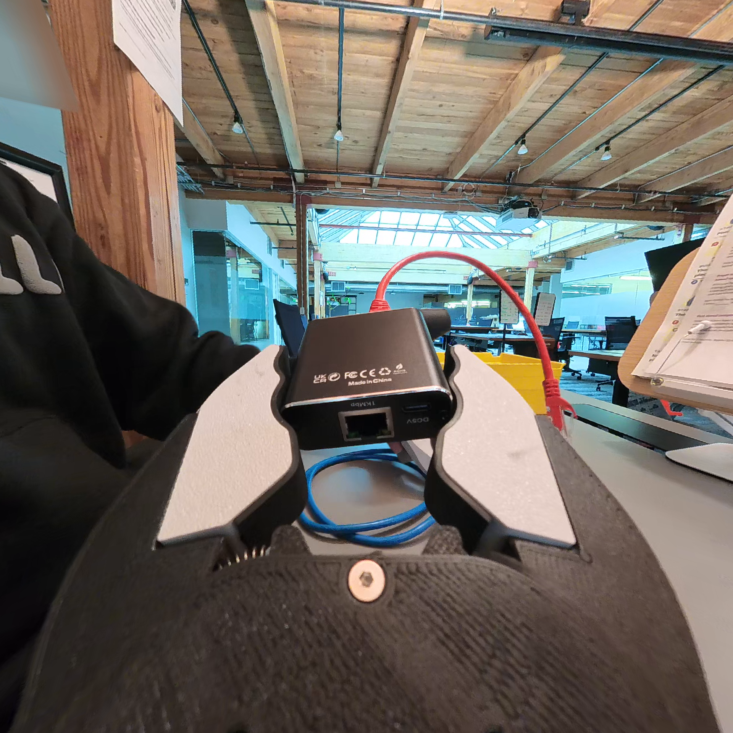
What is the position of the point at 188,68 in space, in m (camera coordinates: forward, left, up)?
(3.170, 1.832, 3.068)

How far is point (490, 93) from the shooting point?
3.428 m

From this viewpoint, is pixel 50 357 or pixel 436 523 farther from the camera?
pixel 50 357

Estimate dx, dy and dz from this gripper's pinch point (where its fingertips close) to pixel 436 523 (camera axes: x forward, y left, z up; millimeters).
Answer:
(121, -60, -143)

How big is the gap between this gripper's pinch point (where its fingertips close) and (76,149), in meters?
1.020

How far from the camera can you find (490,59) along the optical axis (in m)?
2.992

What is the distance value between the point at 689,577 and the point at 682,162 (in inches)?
290.79

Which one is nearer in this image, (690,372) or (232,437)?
(232,437)

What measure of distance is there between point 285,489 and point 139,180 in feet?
3.206

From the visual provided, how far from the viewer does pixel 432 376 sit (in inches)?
3.60

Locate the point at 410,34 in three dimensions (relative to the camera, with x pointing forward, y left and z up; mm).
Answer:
(2585, -367, 2790)

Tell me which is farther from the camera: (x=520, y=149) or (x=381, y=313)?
(x=520, y=149)

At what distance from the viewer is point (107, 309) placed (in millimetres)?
363

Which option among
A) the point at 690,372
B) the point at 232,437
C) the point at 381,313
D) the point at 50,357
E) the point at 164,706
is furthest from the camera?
the point at 690,372

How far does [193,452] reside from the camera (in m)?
0.077

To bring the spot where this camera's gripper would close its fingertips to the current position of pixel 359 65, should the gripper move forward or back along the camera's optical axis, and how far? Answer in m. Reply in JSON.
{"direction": "forward", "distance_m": 2.962}

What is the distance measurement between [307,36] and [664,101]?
158.03 inches

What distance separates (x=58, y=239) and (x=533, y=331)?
464 millimetres

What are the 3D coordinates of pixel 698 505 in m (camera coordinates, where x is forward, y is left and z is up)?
(0.303, -0.326, -0.137)

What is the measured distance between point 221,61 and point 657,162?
6.224 metres

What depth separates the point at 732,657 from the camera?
163 millimetres

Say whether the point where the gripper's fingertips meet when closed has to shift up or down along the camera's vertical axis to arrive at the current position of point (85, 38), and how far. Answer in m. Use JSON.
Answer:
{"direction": "up", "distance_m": 0.725}

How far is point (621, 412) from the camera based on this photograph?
625 mm

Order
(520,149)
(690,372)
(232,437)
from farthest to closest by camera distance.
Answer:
(520,149), (690,372), (232,437)

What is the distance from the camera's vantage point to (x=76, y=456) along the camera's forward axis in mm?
247

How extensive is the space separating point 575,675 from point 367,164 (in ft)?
19.383

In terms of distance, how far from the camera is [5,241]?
0.268 meters
